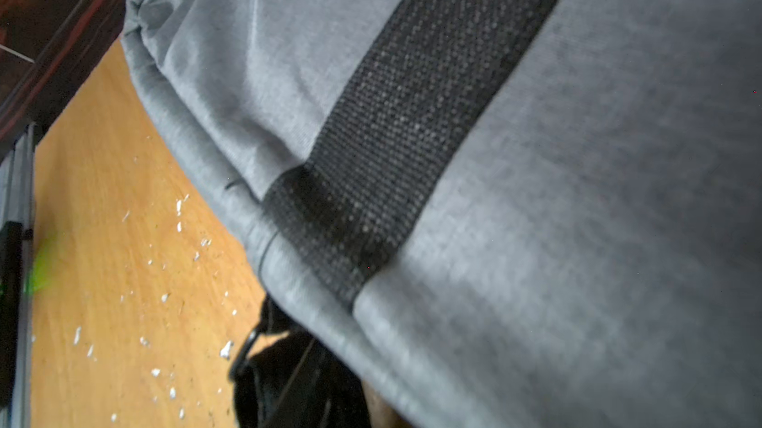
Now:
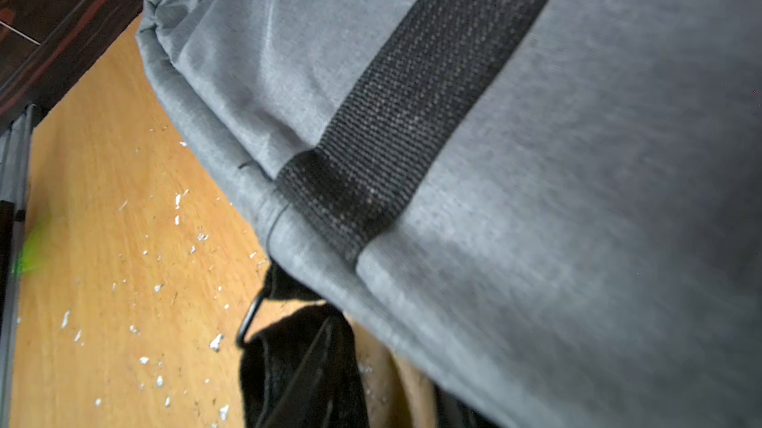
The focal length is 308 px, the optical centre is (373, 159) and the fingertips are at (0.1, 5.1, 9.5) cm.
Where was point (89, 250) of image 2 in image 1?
[96, 264]
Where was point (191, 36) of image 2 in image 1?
[175, 37]
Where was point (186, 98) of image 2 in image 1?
[172, 108]
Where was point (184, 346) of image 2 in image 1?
[194, 356]
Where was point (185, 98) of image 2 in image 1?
[171, 107]
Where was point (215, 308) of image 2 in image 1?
[223, 314]
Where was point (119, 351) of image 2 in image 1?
[131, 364]
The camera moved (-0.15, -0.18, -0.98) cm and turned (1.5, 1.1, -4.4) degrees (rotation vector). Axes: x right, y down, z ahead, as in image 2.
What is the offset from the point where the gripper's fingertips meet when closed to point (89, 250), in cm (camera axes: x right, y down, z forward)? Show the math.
In image 1: (96, 264)
Lens distortion: small
Corrected for the turn = (96, 264) rotated by (-1.5, -1.1, 4.4) degrees = (75, 253)
Shift in x = 75 - 89 = -14 px
Pixels from centre = 75 - 373 = -298 px
Depth = (focal length × move right - pixels from centre × move ahead) / shift = (308 × (-0.15) - (-298) × (-0.98)) / (-14) = (-46.2 - 292.04) / (-14) = -338.24 / (-14) = 24.2 cm
Right of the camera ≈ -22.4 cm
Down from the camera ≈ 6.7 cm
Offset = (right, down, depth) - fingertips = (-22.4, 6.7, 24.2) - (0.1, 5.1, 9.5) = (-22.5, 1.6, 14.7) cm
Between the fingers? no
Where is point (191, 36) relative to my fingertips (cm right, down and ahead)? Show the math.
In image 1: (175, 37)
Lens distortion: small, but non-square pixels can throw off triangulation
Estimated depth ≈ 15.6 cm
Right of the camera ≈ -9.2 cm
Down from the camera ≈ -5.8 cm
Offset = (right, down, depth) - fingertips = (-9.2, -5.8, 15.6) - (0.1, 5.1, 9.5) = (-9.3, -10.9, 6.1) cm
Between the fingers? no
